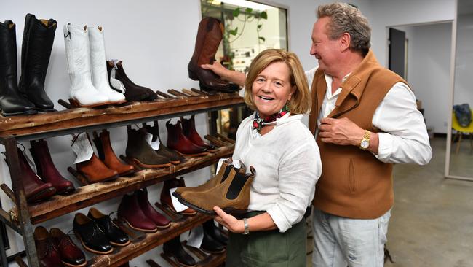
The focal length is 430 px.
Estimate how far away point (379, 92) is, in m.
1.562
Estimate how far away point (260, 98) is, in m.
1.439
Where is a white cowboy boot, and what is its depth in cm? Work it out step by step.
Location: (81, 68)
Endpoints: (70, 23), (89, 106)
Span in the image = √((89 − 70)² + (106 − 23)²) = 85 px
True span ≈ 31.4 cm
Depth = focal length × true span ÷ span in the image = 430 × 31.4 ÷ 85 = 158.8 cm
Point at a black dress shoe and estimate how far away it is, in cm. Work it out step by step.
Location: (108, 228)
Endpoints: (89, 209), (126, 244)
Span in the image = √((126 − 89)² + (244 − 209)²) = 51 px
True span ≈ 21.2 cm
Depth = focal length × true span ÷ span in the image = 430 × 21.2 ÷ 51 = 178.7 cm
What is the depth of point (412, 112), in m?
1.549
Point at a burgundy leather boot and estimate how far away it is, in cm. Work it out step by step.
Location: (207, 55)
Endpoints: (207, 17), (207, 90)
Span in the image = 90 − 17 = 73 px
True span ≈ 34.1 cm
Depth = focal length × true span ÷ span in the image = 430 × 34.1 ÷ 73 = 200.9 cm
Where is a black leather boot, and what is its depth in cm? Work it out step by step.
Location: (36, 60)
Endpoints: (33, 14), (36, 109)
Span in the image = √((36 − 33)² + (109 − 14)²) = 95 px
True span ≈ 33.3 cm
Depth = focal length × true span ÷ span in the image = 430 × 33.3 ÷ 95 = 150.7 cm
